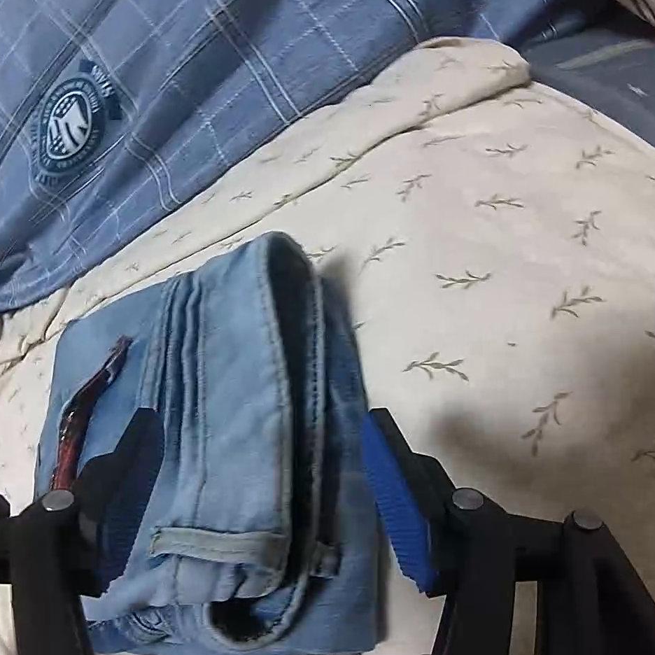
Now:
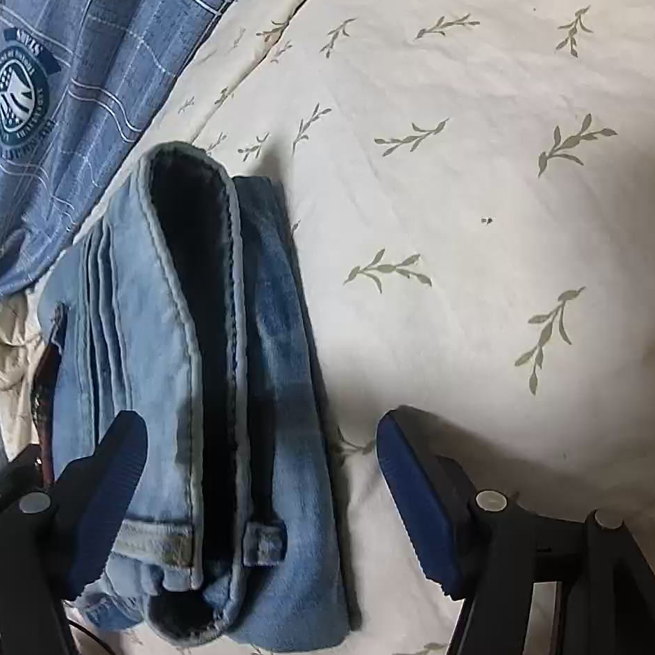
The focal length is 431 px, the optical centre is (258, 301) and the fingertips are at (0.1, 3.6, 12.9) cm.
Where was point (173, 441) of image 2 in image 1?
[260, 471]
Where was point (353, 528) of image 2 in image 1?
[391, 554]
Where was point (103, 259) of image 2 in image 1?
[192, 311]
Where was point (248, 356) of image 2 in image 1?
[325, 413]
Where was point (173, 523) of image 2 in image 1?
[262, 535]
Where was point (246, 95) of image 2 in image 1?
[311, 207]
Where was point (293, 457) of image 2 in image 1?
[352, 494]
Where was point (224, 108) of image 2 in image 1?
[285, 211]
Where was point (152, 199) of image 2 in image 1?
[268, 275]
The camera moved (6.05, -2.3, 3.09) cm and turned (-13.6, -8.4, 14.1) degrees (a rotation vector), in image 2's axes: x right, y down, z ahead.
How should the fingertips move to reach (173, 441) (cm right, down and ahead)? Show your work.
Same point in image 1: (260, 471)
Lens distortion: small
Corrected for the turn = (260, 471) rotated by (13.6, 8.4, -14.1) degrees = (349, 351)
Disparity in x = 349 − 173 = 176 px
Pixels from centre = 349 − 258 = 91 px
Depth = (focal length × move right − pixels from centre × move ahead) ÷ disparity = (431 × 6.05 − 91 × 3.09) ÷ 176 = (2607.55 − 281.19) ÷ 176 = 2326.36 ÷ 176 = 13.2 cm
Right of the camera ≈ -2.7 cm
Down from the camera ≈ 4.5 cm
Offset = (right, down, depth) − fingertips = (-2.7, 4.5, 13.2) − (0.1, 3.6, 12.9) = (-2.8, 0.9, 0.3) cm
Would closing now pinch that exact spot? maybe
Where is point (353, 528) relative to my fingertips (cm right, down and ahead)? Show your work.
Same point in image 1: (391, 554)
Lens distortion: too large to triangulate
Depth ≈ 11.4 cm
Right of the camera ≈ 2.8 cm
Down from the camera ≈ 6.8 cm
Offset = (right, down, depth) − fingertips = (2.8, 6.8, 11.4) − (0.1, 3.6, 12.9) = (2.7, 3.2, -1.5) cm
Would closing now pinch that exact spot? no
